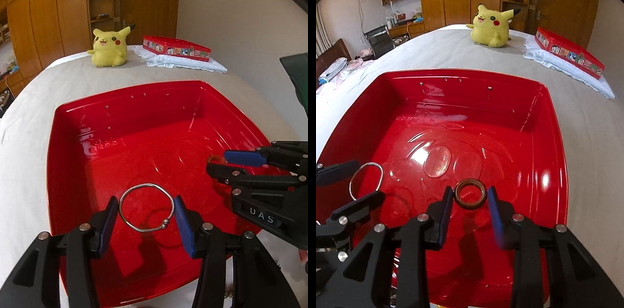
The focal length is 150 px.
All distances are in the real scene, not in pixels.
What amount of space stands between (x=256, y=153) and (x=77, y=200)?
207 mm

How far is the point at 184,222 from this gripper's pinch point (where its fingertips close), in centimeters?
5.4

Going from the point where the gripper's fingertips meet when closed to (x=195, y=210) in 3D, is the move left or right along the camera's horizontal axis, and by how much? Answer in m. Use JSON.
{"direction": "right", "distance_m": 0.057}

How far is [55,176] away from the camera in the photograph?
0.112 metres

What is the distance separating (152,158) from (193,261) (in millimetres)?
142

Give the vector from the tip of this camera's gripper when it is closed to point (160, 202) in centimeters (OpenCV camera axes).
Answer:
(1.6, 1.5, 3.4)

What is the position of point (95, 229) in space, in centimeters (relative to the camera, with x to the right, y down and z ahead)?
(-3.3, 4.3, 7.0)

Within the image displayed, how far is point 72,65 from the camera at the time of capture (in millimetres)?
478

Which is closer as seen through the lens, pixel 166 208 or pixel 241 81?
pixel 166 208

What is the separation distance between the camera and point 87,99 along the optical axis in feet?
0.583

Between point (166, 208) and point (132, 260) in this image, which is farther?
point (166, 208)

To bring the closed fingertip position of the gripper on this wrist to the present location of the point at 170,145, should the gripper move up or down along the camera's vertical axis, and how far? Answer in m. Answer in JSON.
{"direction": "up", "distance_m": 0.055}

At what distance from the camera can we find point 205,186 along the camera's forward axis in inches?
7.06

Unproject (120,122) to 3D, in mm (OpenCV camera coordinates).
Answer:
(-54, -51, 227)

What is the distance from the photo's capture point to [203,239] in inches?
2.63

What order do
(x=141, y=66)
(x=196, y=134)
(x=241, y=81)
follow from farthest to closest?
1. (x=241, y=81)
2. (x=141, y=66)
3. (x=196, y=134)

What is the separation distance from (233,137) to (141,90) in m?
0.162

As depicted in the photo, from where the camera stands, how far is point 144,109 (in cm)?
22.9

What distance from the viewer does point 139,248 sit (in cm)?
12.9

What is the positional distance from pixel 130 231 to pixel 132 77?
14.98 inches

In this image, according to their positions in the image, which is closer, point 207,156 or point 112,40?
point 207,156

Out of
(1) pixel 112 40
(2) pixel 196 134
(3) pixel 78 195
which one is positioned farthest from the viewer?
(1) pixel 112 40

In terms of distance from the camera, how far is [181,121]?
9.96 inches

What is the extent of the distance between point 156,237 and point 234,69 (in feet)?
4.934

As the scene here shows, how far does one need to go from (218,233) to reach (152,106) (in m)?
0.210

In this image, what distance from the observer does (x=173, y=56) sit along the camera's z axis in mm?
434

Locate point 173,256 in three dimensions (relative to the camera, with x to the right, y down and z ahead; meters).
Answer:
(0.023, 0.107, 0.125)
